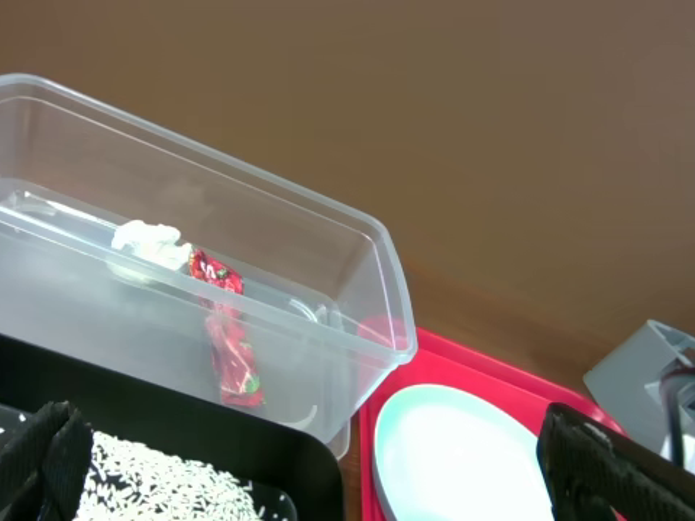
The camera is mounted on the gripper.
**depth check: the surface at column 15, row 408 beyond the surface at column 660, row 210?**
nope

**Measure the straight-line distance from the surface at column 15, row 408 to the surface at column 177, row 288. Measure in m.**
approx. 0.11 meters

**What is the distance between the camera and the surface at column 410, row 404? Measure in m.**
approx. 0.37 meters

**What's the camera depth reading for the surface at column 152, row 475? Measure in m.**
approx. 0.24 meters

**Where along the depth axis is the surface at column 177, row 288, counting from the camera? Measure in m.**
approx. 0.23 meters

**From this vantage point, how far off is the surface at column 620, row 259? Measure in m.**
approx. 0.67 meters

